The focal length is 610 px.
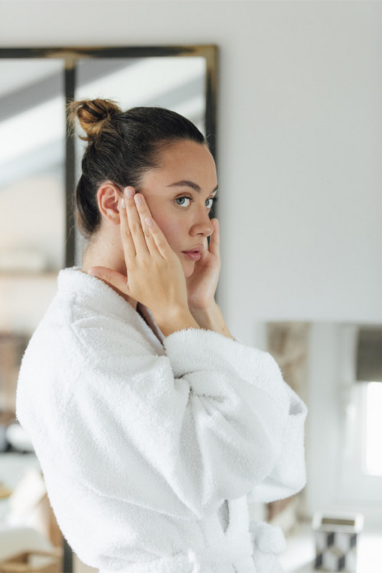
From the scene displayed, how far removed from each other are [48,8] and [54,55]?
0.14m

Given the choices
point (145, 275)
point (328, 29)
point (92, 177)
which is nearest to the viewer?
point (145, 275)

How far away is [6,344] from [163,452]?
125 centimetres

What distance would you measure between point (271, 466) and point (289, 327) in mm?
989

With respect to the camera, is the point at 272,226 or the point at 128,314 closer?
the point at 128,314

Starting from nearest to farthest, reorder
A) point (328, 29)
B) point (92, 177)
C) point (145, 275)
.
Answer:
point (145, 275)
point (92, 177)
point (328, 29)

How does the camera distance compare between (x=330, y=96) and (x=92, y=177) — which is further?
(x=330, y=96)

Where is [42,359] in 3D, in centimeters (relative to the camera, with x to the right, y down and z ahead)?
(-19, 10, 80)

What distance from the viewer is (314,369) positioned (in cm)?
181

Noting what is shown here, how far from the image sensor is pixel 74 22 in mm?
1812

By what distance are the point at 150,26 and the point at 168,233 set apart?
1.09 meters

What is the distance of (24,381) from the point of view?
82cm

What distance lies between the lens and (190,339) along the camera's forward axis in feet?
2.70

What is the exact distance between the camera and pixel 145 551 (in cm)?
84

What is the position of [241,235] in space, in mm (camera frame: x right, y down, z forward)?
(148, -149, 1788)

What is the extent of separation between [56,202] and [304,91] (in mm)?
800

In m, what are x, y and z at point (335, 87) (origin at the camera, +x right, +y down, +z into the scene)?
(0.41, -0.57, 1.74)

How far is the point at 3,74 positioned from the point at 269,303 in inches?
41.8

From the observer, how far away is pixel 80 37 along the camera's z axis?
5.95ft

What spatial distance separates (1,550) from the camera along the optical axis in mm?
1808

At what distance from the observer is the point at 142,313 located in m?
1.10

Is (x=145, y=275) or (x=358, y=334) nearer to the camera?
(x=145, y=275)

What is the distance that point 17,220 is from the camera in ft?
6.09
